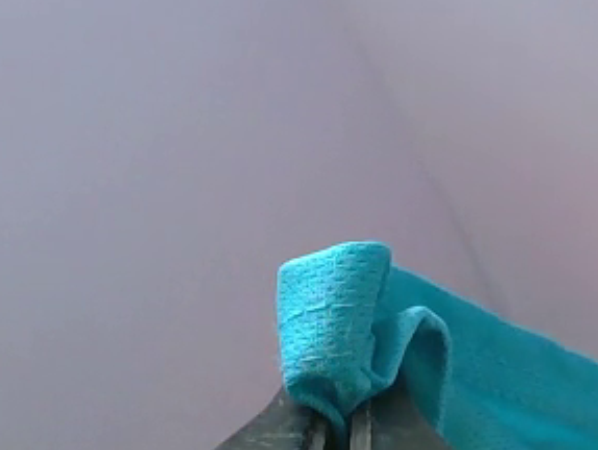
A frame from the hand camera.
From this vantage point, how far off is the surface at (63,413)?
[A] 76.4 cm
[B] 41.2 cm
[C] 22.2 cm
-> [A]
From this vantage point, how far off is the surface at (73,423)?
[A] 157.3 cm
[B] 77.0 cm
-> [B]
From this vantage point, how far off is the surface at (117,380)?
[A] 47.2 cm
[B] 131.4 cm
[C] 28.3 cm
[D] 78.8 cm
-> [D]
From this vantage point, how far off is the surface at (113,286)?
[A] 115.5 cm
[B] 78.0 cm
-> [B]
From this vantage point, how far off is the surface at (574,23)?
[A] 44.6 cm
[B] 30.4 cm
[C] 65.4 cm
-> [C]
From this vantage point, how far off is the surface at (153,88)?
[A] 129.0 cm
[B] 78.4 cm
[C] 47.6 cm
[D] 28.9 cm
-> [B]
